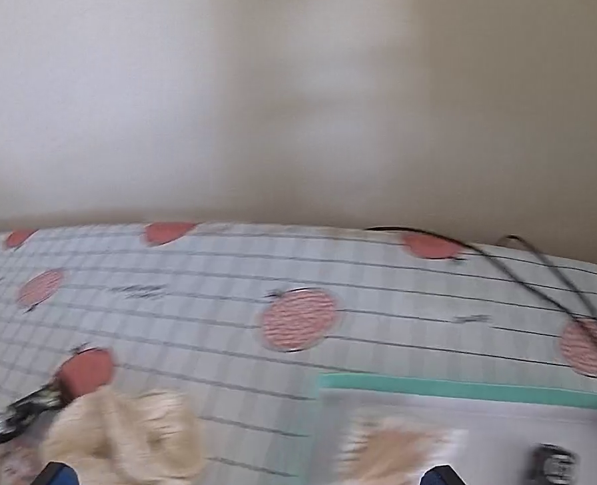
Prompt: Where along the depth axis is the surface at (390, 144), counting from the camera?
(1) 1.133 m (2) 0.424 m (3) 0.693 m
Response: (2) 0.424 m

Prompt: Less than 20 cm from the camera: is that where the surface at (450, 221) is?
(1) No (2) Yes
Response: (1) No

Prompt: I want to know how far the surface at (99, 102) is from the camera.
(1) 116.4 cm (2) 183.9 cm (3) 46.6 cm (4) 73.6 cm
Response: (3) 46.6 cm

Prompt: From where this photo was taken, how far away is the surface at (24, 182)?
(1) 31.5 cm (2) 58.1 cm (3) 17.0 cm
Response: (2) 58.1 cm

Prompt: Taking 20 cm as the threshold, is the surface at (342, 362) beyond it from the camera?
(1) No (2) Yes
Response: (2) Yes

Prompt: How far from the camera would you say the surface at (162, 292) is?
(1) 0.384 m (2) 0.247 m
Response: (1) 0.384 m

